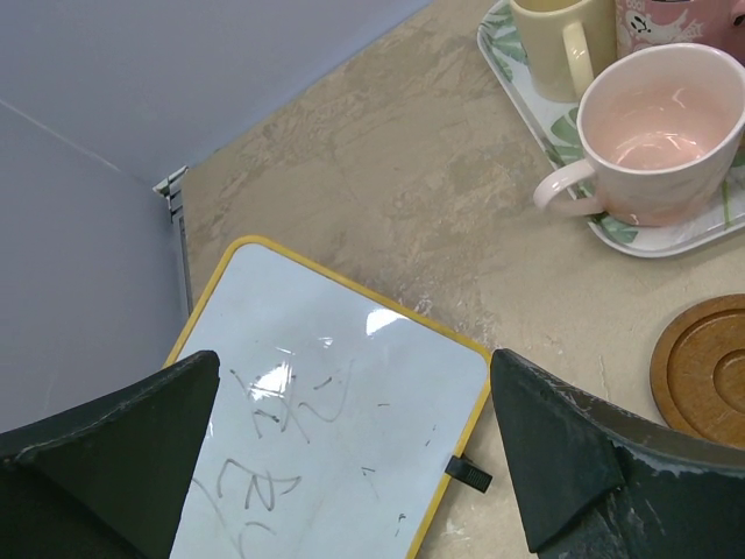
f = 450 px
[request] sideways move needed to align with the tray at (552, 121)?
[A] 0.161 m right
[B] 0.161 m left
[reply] A
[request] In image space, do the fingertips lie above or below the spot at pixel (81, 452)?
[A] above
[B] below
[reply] A
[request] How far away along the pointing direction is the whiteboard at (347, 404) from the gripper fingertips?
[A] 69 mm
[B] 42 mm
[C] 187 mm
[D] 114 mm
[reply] A
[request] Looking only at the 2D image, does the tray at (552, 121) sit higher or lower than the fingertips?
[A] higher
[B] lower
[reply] A
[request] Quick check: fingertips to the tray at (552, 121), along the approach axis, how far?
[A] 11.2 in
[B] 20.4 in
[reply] A
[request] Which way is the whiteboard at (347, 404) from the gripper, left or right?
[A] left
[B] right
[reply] A
